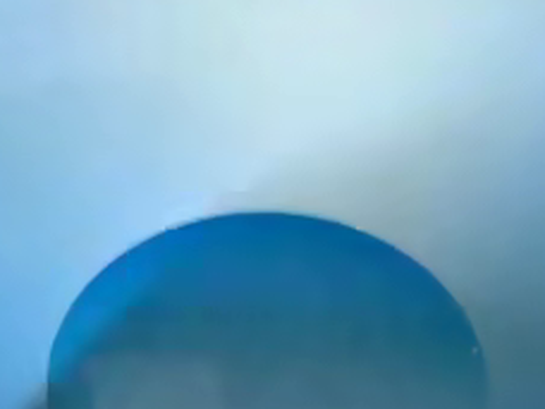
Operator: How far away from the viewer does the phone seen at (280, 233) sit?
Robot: Roughly 7.1 cm.
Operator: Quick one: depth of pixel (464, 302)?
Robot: Roughly 7.3 cm.
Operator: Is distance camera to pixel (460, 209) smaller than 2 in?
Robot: No.
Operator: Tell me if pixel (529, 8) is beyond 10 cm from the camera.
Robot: No.
